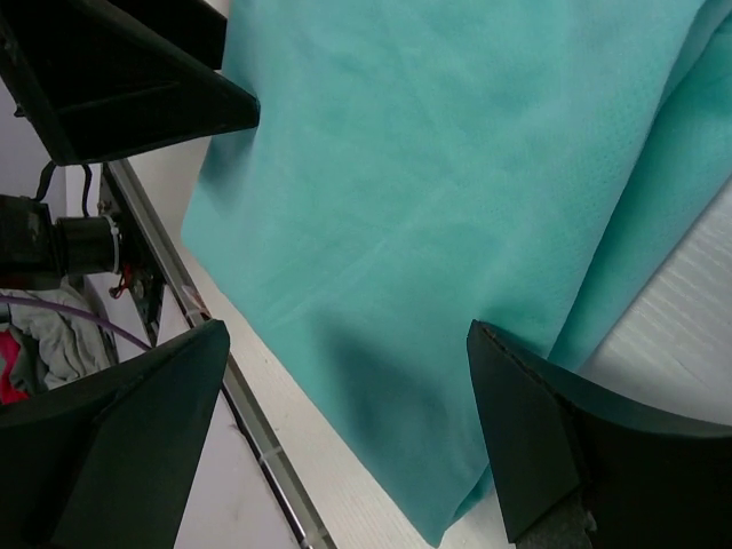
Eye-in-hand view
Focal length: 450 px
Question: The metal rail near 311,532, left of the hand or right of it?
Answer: Left.

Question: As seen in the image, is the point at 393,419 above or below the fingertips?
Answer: Below.

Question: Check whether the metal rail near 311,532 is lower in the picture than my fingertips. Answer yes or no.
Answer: Yes.

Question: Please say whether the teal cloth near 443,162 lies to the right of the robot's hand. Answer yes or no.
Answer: Yes.

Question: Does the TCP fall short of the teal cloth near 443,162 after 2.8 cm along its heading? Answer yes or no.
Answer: Yes.

